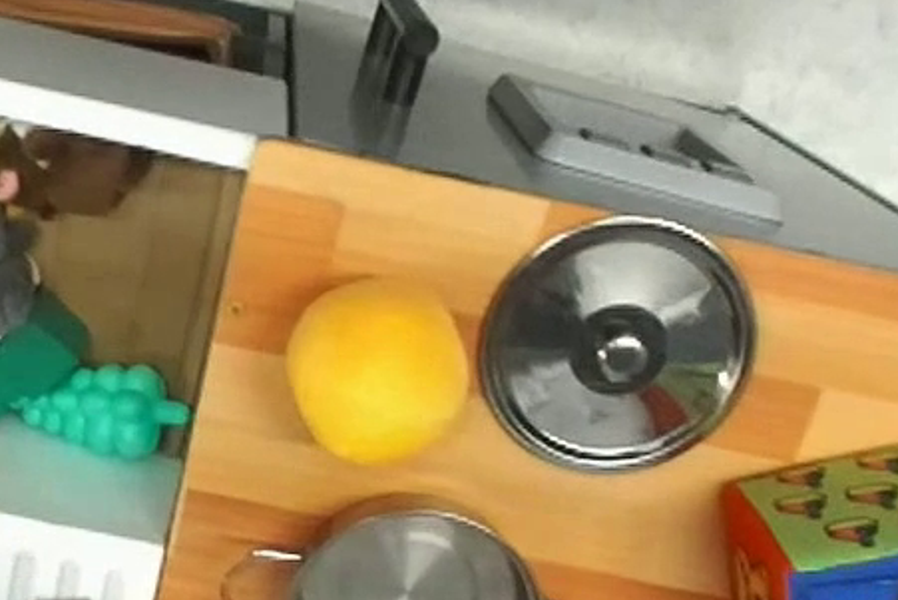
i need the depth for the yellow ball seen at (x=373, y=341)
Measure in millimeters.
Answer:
490 mm
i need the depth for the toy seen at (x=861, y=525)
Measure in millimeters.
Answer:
489 mm
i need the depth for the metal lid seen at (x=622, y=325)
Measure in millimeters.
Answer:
520 mm
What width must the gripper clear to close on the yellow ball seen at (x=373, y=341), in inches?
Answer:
2.3 in
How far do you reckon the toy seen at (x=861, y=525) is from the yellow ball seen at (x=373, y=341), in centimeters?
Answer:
17.4 cm
